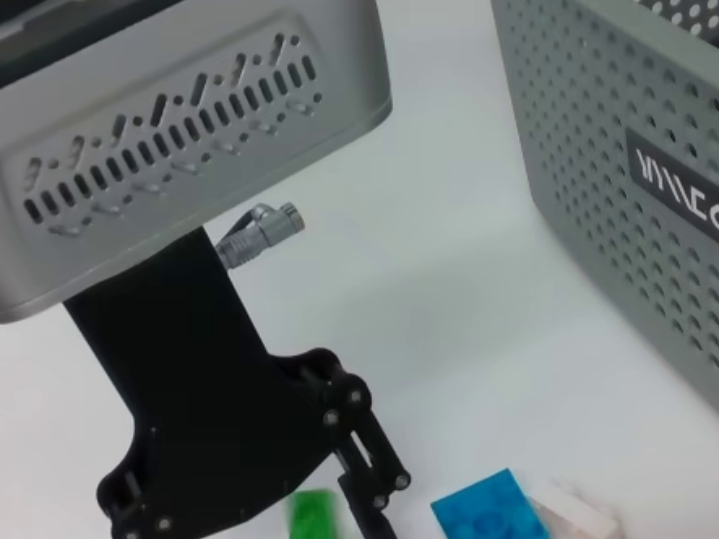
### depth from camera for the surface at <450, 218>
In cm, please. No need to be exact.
About 49 cm

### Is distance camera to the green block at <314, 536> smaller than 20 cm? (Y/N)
N

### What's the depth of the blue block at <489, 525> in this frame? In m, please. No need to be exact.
About 0.34 m

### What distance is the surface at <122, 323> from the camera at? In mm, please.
About 237 mm

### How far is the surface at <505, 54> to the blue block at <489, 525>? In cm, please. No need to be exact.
About 19 cm

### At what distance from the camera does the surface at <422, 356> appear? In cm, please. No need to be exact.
About 42 cm

